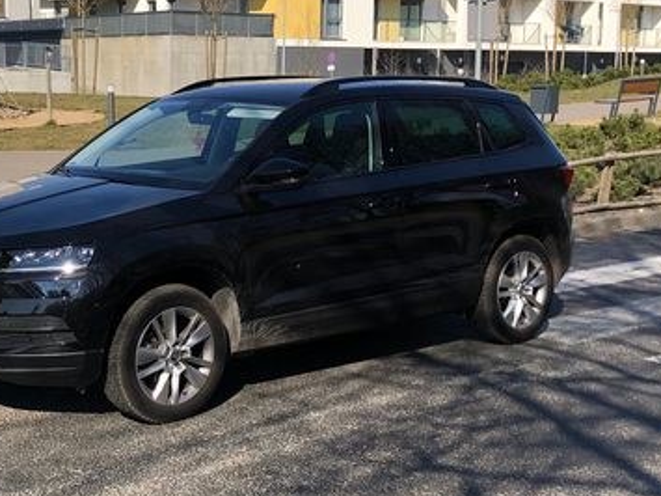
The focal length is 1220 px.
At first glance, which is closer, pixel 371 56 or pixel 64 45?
pixel 64 45

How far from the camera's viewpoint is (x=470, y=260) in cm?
768

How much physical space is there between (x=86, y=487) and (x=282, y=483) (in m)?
0.84

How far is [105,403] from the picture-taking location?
21.0 ft

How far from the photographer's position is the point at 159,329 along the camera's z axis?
600 cm

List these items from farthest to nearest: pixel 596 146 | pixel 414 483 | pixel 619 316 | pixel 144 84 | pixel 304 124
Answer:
pixel 144 84, pixel 596 146, pixel 619 316, pixel 304 124, pixel 414 483

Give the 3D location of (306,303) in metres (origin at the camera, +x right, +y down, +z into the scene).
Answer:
(-0.13, 0.30, 6.65)

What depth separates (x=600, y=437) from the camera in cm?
612

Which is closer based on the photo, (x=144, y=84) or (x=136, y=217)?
(x=136, y=217)

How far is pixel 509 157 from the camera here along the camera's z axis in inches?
316

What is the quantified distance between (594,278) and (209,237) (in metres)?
5.37

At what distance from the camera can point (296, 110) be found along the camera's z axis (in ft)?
22.6

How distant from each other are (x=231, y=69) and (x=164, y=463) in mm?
40576

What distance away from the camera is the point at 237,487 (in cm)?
519

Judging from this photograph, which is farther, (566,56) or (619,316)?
(566,56)

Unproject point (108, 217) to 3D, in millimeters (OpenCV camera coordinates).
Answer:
(-1077, -151, 5878)

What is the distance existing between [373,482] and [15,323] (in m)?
1.81

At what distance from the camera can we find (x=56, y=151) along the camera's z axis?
20452 mm

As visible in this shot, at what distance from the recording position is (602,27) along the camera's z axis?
233 feet

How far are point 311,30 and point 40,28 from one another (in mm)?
12706

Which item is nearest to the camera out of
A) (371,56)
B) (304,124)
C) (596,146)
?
(304,124)

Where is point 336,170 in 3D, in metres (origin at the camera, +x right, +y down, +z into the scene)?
(0.03, -0.43, 6.94)

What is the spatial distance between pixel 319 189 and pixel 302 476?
6.34 feet
